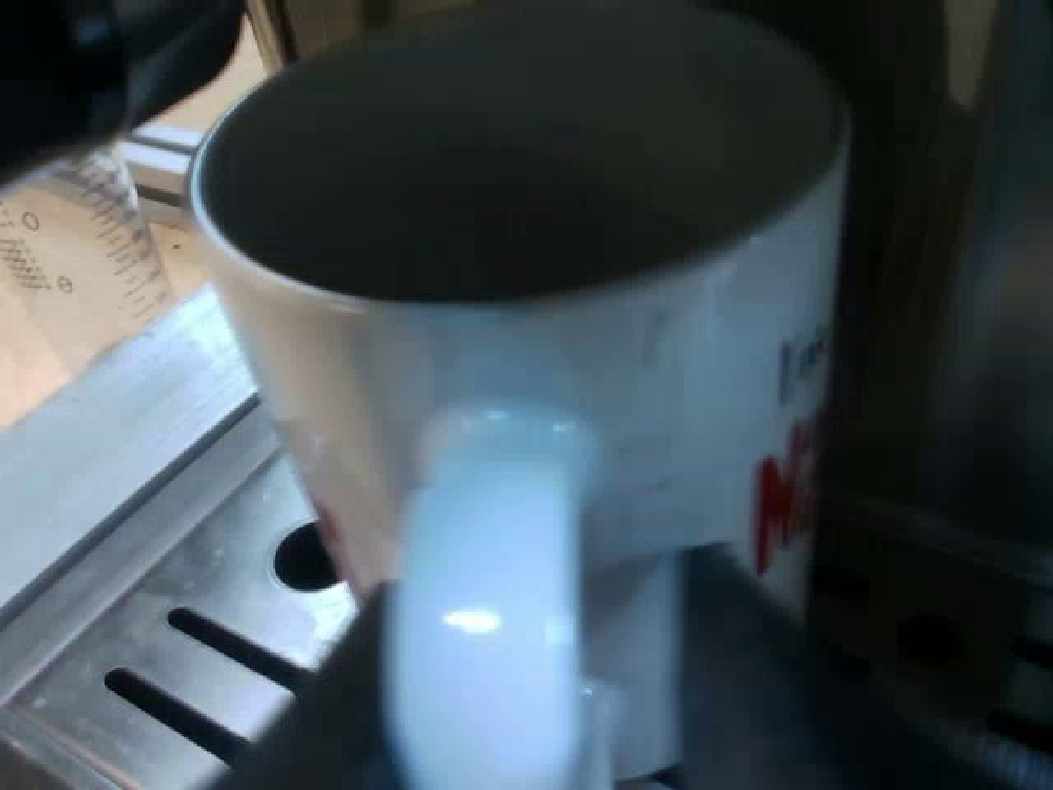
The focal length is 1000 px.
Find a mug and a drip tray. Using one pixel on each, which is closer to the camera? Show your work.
Mug: pixel (543, 264), depth: about 17.2 cm
Drip tray: pixel (165, 583), depth: about 20.2 cm
Compare the depths: 17.2 < 20.2
Answer: mug
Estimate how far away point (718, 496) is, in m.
0.120
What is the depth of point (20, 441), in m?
0.250
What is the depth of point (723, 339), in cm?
10.6
